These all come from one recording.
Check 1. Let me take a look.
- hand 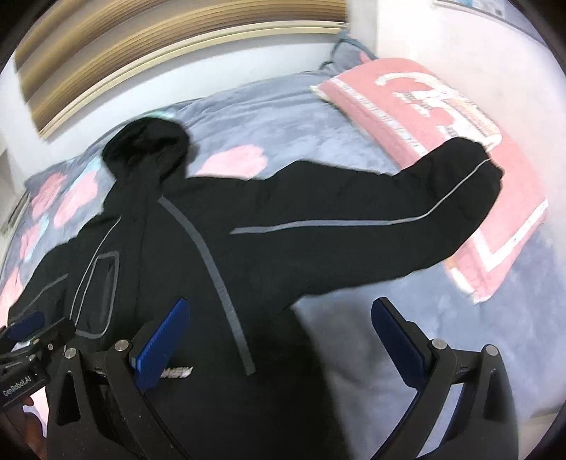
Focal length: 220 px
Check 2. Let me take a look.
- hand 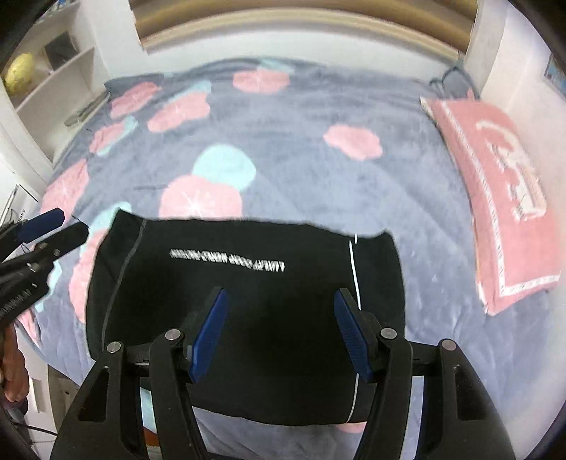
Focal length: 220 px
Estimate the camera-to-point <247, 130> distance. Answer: 510 mm
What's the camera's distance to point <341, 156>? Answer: 468 mm
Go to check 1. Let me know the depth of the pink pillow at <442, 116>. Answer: 299 mm
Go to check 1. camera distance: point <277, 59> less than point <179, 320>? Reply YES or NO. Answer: NO
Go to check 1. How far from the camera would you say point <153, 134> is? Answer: 424 mm
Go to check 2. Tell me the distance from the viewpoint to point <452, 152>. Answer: 478 mm
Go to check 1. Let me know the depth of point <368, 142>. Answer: 430 mm
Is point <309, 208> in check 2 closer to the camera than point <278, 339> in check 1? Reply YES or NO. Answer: NO
